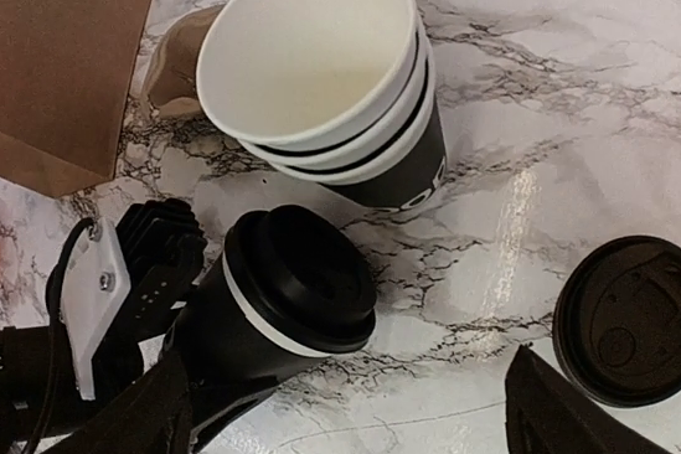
To grasp the black lid at (x=297, y=268), the gripper must open about 3.4 inches.
Judging by eye, the cup at (x=294, y=20) is 6.8 inches from the camera.
